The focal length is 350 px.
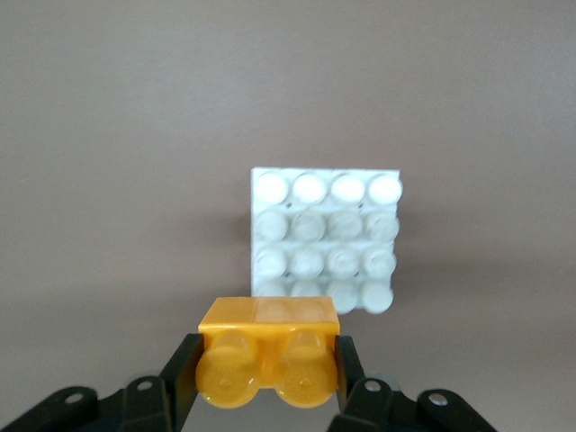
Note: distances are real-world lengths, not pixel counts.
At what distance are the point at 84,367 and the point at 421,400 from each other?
33.3cm

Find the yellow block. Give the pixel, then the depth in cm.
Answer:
[269,353], 15.4 cm

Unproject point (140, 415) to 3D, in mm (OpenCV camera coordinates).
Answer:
(-40, 53, 93)

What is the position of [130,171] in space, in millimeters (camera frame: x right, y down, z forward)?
(-135, -41, 293)

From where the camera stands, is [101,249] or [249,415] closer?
[101,249]

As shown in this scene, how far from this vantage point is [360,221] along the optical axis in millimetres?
297

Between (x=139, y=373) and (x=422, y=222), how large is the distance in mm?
303

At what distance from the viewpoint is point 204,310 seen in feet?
1.06

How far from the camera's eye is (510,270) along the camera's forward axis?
336 millimetres

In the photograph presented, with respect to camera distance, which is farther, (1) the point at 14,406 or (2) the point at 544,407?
(2) the point at 544,407

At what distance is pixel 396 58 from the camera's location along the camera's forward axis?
0.951 ft

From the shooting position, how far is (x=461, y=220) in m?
0.32

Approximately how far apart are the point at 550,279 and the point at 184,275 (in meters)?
0.35

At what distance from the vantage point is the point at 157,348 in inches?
12.89

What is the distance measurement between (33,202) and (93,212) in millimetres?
48

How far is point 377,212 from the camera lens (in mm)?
299

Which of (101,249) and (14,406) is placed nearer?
(101,249)

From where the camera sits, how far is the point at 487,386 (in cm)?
36.1
